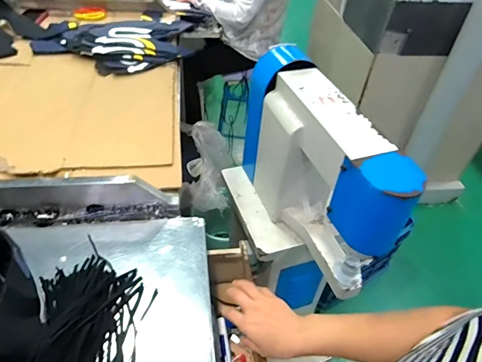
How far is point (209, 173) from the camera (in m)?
1.40
